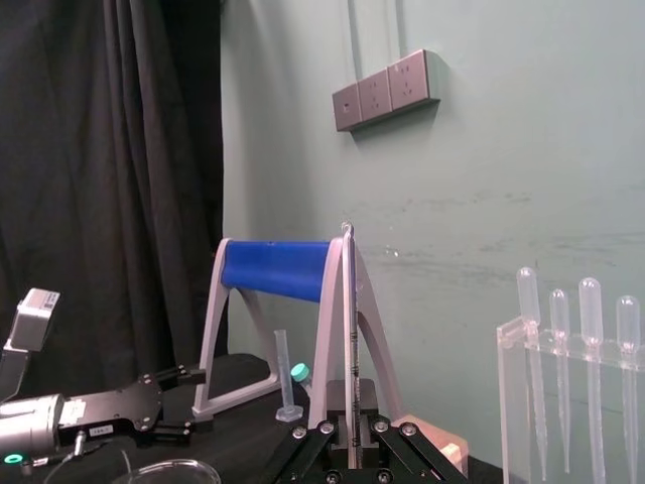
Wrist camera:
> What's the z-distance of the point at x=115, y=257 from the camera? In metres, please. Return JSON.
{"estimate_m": 1.135}
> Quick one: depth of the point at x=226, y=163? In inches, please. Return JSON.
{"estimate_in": 57.3}
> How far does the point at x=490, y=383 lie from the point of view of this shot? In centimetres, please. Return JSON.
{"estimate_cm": 72.4}
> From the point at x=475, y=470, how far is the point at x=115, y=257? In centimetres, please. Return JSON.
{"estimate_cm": 106.3}
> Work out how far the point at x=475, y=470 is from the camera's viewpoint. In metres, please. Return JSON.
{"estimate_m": 0.441}
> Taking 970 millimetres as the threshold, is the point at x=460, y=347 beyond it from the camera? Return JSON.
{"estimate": false}
